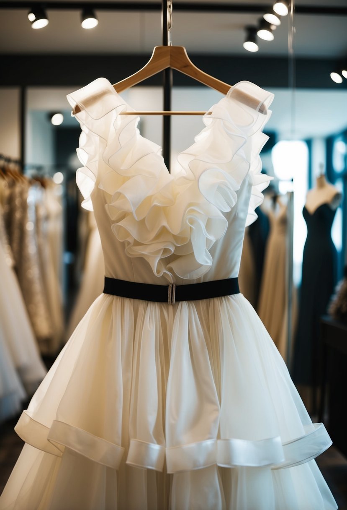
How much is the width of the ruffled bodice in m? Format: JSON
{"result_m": 0.41}

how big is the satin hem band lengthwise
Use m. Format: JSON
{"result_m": 0.62}

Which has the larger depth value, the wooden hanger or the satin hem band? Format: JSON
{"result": "wooden hanger"}

